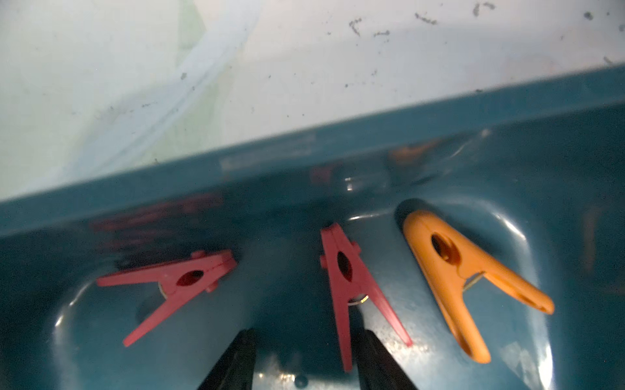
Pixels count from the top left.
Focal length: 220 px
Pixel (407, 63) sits 10 centimetres from the camera.
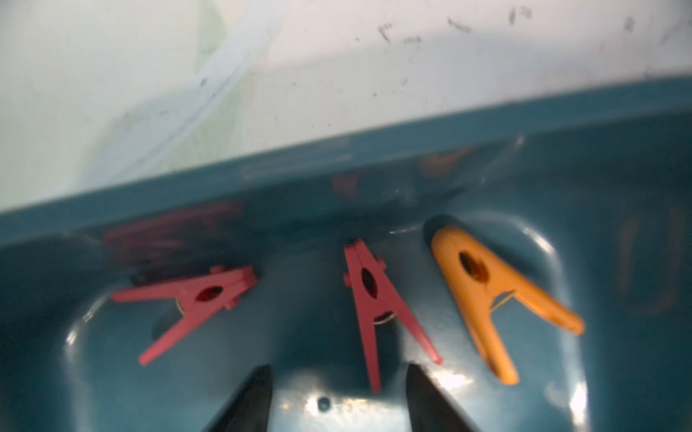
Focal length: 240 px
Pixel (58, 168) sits 11 centimetres from the camera.
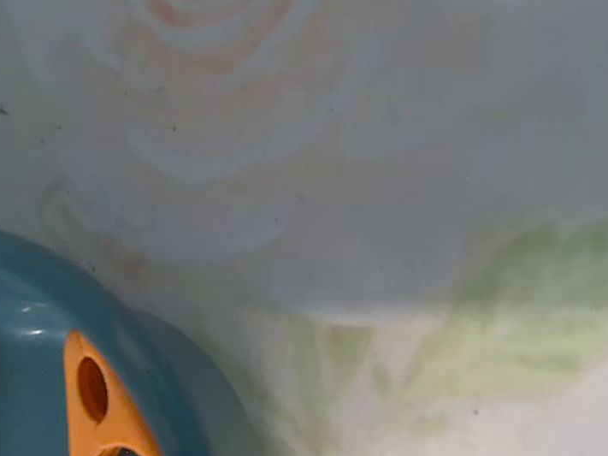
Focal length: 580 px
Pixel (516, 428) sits 13 centimetres from the camera.
